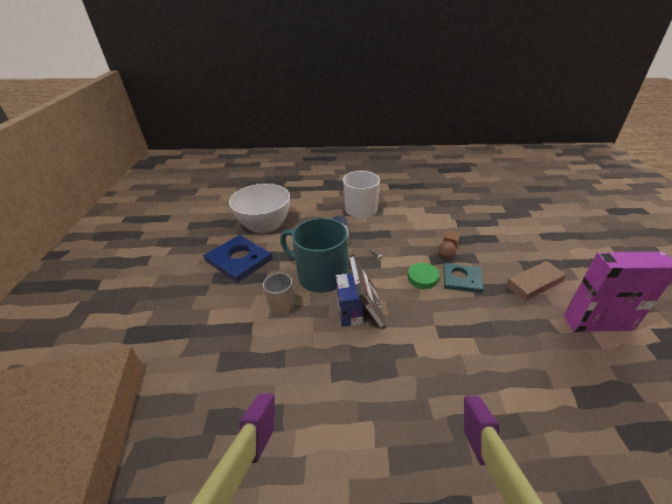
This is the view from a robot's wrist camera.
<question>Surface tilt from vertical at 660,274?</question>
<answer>1°</answer>
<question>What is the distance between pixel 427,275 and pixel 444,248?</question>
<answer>7.0 cm</answer>
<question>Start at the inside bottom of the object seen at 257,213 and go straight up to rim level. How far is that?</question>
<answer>6.1 cm</answer>
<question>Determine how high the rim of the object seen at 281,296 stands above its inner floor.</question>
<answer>4.8 cm</answer>
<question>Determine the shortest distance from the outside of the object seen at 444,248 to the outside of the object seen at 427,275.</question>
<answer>3.5 cm</answer>
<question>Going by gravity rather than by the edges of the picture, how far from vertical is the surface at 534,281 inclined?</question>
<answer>89°</answer>
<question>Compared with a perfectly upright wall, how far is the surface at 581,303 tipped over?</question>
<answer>0°</answer>
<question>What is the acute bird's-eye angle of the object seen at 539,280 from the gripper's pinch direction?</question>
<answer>30°</answer>
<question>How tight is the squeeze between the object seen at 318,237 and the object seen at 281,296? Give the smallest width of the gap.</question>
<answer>3.1 cm</answer>
